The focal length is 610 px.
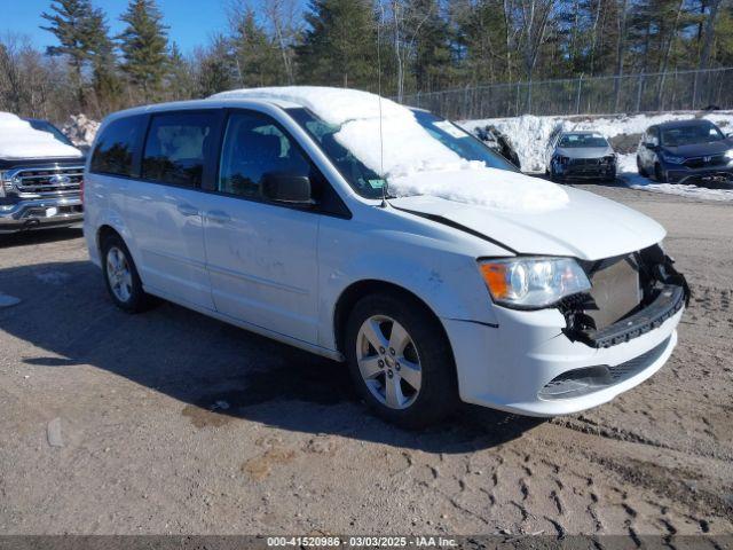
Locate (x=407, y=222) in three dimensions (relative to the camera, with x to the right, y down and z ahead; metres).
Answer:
(0.22, -0.28, 3.22)

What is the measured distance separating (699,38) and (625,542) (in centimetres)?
5249

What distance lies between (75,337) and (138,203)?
1277mm

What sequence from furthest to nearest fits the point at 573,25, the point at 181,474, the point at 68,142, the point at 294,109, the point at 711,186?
the point at 573,25, the point at 711,186, the point at 68,142, the point at 294,109, the point at 181,474

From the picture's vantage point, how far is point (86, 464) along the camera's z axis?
3.28 meters

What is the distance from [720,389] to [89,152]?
5.88 meters

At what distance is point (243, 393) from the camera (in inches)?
159

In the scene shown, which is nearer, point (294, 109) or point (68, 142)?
point (294, 109)

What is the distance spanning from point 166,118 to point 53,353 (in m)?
2.12

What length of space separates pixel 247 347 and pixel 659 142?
13.8 meters

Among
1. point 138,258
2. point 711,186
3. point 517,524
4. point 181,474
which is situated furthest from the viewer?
point 711,186

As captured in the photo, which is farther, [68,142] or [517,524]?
[68,142]

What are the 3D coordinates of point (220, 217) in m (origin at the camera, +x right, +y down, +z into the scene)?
(-1.02, -0.40, 4.24)

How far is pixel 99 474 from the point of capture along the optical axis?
3.17 meters

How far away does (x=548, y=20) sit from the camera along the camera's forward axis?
42719mm

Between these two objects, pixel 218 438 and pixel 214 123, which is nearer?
pixel 218 438

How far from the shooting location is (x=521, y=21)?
1660 inches

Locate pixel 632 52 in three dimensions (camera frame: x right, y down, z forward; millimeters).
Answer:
(20659, -17283, 47094)

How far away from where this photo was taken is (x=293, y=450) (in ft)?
10.9

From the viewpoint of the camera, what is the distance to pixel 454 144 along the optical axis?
4578mm

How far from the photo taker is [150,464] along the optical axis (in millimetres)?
3246

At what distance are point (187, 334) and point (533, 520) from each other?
345 cm

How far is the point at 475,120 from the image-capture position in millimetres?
34000
